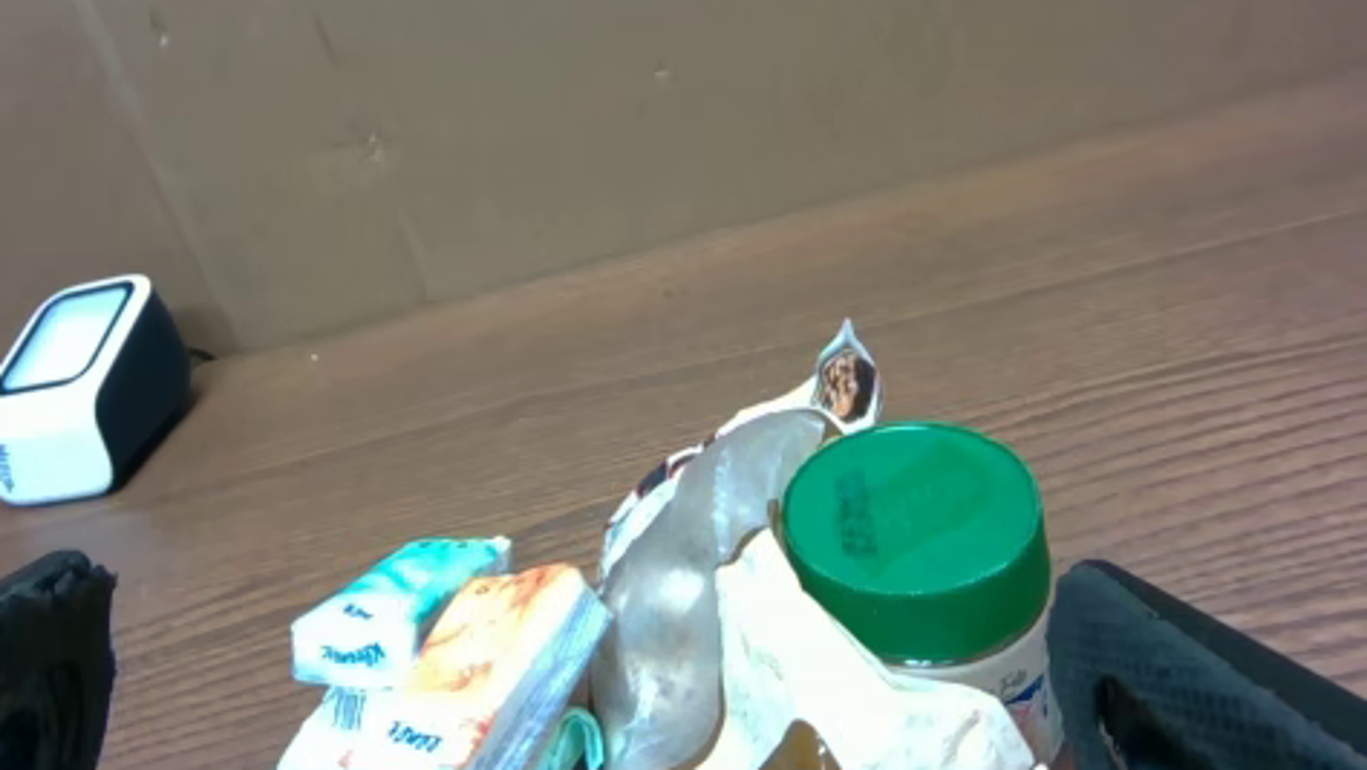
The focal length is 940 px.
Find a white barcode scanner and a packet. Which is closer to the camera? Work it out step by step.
White barcode scanner: at (82, 405), depth ~ 51.8 cm
Packet: at (359, 630), depth ~ 30.9 cm
Compare the depths: 30.9 < 51.8
Closer to the camera: packet
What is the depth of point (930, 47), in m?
0.577
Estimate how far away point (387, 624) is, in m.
0.309
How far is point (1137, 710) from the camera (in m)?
0.080
